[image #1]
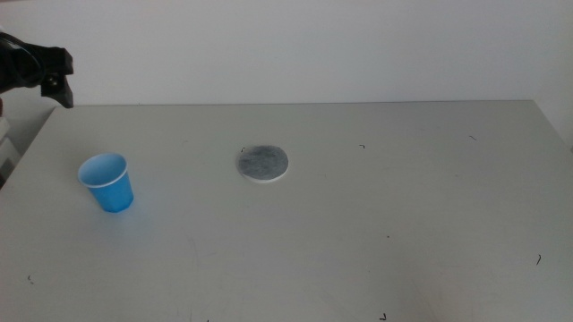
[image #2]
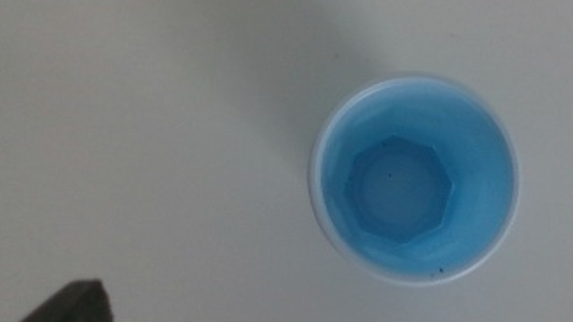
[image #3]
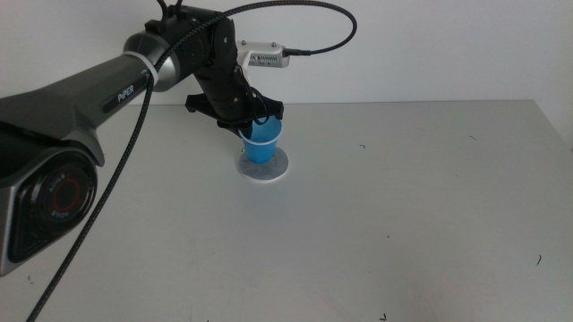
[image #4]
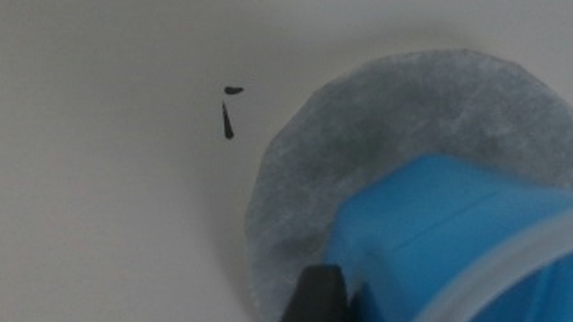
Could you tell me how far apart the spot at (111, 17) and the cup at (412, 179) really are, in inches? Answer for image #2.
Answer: roughly 6.1 inches
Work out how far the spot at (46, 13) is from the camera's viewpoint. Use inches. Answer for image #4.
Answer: roughly 7.6 inches
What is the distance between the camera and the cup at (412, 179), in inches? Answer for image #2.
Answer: roughly 13.6 inches
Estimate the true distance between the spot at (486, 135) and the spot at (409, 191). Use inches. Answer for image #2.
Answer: roughly 2.9 inches
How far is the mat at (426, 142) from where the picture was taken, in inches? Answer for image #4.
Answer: roughly 7.3 inches
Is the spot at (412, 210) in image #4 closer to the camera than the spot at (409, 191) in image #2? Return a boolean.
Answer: true
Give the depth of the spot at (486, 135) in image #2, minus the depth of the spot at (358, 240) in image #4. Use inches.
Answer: 4.6 inches
